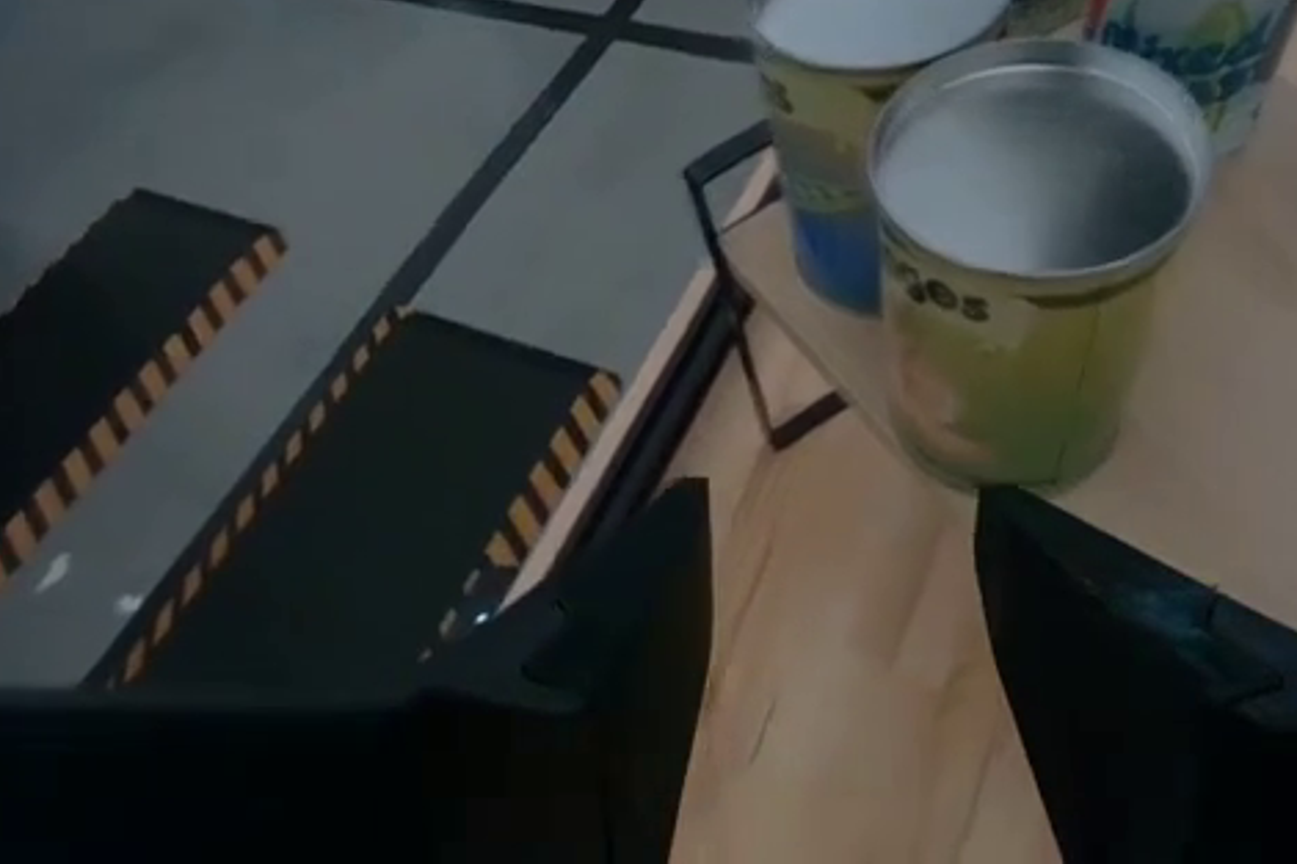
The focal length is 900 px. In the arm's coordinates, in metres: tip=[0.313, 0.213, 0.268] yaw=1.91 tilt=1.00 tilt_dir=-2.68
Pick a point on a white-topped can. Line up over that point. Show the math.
White-topped can: pixel (870, 75)
Going straight down, the gripper lands at: (923, 777)
Offset right in the picture ≈ 0.006 m, ignoring height (the point only appears left of the landing spot because of the viewpoint)
Offset up in the picture ≈ 0.124 m
Picture right, in the arm's axes = (cos(yaw), sin(yaw)) = (cos(1.91), sin(1.91)) = (-0.333, 0.943)
Picture up, in the arm's axes = (-sin(yaw), cos(yaw)) = (-0.943, -0.333)
Move = offset right × picture right + offset up × picture up = 0.006 × (-0.333, 0.943) + 0.124 × (-0.943, -0.333) = (-0.119, -0.036) m
New position = tip + move = (0.313, 0.213) + (-0.119, -0.036) = (0.194, 0.177) m
Distance to move = √((-0.119)² + (-0.036)²) = 0.124 m
Lined up already (within 0.02 m)? 0.124 ≥ 0.02, so no
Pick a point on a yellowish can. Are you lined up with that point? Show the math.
Yellowish can: pixel (1036, 258)
Going straight down, the gripper lands at: (923, 777)
Offset right in the picture ≈ 0.033 m
Offset up in the picture ≈ 0.067 m
Picture right, in the arm's axes = (cos(yaw), sin(yaw)) = (cos(1.91), sin(1.91)) = (-0.333, 0.943)
Picture up, in the arm's axes = (-sin(yaw), cos(yaw)) = (-0.943, -0.333)
Move = offset right × picture right + offset up × picture up = 0.033 × (-0.333, 0.943) + 0.067 × (-0.943, -0.333) = (-0.074, 0.009) m
New position = tip + move = (0.313, 0.213) + (-0.074, 0.009) = (0.239, 0.222) m
Distance to move = √((-0.074)² + 0.009²) = 0.075 m
Lined up (within 0.02 m)? 0.075 ≥ 0.02, so no
